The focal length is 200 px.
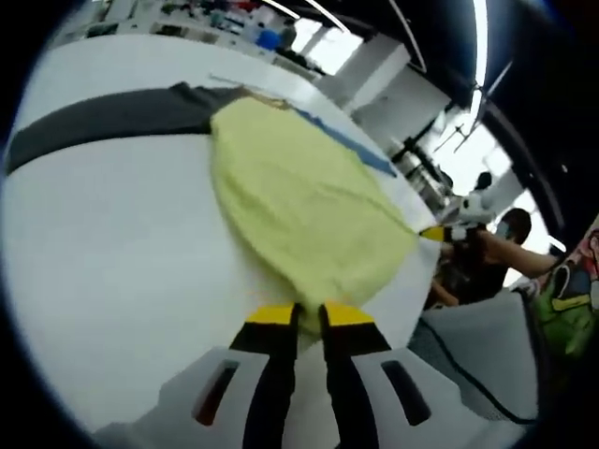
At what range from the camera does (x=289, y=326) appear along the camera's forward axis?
0.277 ft

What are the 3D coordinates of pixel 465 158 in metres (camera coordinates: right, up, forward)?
(3.384, 1.306, 3.105)

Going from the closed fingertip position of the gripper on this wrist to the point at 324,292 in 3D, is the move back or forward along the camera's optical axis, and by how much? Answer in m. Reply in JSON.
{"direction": "forward", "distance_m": 0.021}

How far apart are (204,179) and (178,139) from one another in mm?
63

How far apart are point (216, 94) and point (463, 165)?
4.63m

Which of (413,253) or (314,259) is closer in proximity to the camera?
(314,259)

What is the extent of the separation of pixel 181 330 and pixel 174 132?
18.9cm

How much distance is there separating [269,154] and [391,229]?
228 millimetres

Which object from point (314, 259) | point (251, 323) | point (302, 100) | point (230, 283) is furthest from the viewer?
point (302, 100)

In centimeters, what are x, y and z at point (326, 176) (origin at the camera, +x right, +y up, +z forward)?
(2.7, 6.2, 28.0)

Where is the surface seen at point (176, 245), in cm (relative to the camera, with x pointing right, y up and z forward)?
(-8.6, -1.7, 11.0)

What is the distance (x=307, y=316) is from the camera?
0.418 feet

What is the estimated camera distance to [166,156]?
141 mm

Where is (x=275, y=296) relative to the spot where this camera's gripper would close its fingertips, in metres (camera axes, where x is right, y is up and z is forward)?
(-0.020, -0.004, 0.009)

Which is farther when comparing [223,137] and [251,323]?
[223,137]

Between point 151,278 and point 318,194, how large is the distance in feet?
0.65

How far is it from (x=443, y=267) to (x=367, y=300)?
3.380ft

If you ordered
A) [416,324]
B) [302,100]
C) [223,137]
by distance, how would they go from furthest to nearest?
1. [302,100]
2. [416,324]
3. [223,137]

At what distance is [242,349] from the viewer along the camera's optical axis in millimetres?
65

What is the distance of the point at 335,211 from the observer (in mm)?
239

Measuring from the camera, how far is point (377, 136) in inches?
168.39

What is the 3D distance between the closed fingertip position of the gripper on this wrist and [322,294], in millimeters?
24

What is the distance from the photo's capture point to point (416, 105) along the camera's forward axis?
11.749ft

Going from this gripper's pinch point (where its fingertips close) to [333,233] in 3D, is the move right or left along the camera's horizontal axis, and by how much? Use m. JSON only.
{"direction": "right", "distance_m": 0.030}

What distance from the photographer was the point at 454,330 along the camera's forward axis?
18.4cm

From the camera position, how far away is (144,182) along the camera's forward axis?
0.12 m

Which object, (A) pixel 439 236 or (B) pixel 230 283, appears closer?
(B) pixel 230 283
